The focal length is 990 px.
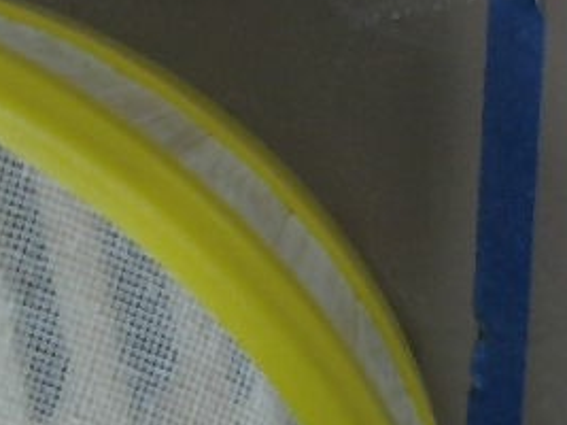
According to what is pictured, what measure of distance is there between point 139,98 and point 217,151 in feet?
0.042

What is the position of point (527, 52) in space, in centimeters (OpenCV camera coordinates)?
(4.1, -2.7, 16.6)

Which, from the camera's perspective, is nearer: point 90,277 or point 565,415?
point 90,277

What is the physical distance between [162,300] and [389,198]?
0.158ft

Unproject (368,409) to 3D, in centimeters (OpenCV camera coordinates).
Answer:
(1.0, 2.3, 11.4)

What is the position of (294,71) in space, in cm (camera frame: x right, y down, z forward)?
(0.2, -2.4, 16.9)

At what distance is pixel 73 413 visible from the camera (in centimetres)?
15.3

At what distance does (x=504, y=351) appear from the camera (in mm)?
175

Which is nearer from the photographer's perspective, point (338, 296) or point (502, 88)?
point (338, 296)

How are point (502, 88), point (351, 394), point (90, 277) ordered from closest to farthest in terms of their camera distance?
point (351, 394), point (90, 277), point (502, 88)

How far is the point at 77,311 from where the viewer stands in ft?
0.483

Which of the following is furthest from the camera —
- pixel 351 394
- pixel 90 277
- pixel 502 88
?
pixel 502 88

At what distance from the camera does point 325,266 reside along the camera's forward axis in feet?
0.442

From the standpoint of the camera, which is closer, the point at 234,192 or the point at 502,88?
the point at 234,192

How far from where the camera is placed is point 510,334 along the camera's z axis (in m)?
0.174

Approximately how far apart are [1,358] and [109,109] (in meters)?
0.055

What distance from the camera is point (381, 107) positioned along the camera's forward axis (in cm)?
16.9

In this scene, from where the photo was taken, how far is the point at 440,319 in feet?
0.574

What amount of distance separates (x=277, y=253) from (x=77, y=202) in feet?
0.122

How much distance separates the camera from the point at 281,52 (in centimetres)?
16.9

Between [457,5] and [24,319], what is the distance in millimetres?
86

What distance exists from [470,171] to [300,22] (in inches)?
1.53

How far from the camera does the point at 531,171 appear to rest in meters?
0.169
